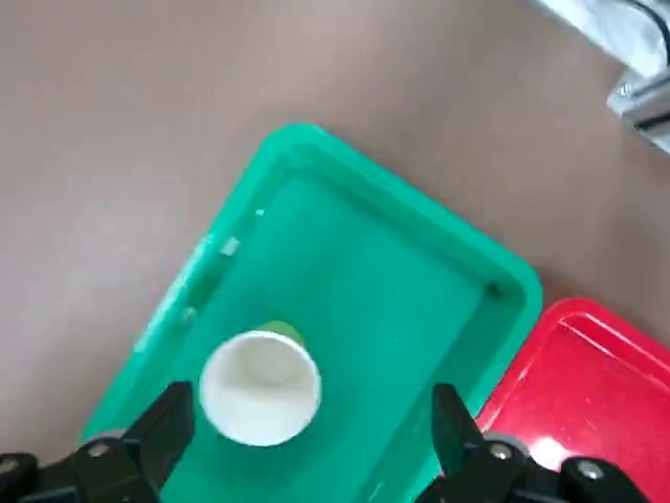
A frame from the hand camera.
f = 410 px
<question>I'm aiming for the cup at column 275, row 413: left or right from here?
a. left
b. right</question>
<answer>a.</answer>
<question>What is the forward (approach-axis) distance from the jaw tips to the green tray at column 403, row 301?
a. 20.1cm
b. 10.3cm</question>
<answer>a.</answer>
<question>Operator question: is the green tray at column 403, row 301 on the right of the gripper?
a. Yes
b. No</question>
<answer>a.</answer>
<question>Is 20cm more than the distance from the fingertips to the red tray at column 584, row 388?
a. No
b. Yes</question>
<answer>a.</answer>
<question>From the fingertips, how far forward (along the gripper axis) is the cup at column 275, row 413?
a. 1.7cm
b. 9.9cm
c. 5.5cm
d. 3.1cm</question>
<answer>b.</answer>
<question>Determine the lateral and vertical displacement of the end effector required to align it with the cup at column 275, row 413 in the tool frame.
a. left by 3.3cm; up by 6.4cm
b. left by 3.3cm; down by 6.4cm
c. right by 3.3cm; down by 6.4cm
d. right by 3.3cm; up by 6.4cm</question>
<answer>b.</answer>
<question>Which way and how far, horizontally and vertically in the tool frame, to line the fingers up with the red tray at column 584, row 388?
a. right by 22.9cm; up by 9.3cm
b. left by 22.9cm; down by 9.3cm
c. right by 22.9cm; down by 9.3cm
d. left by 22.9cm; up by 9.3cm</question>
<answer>c.</answer>
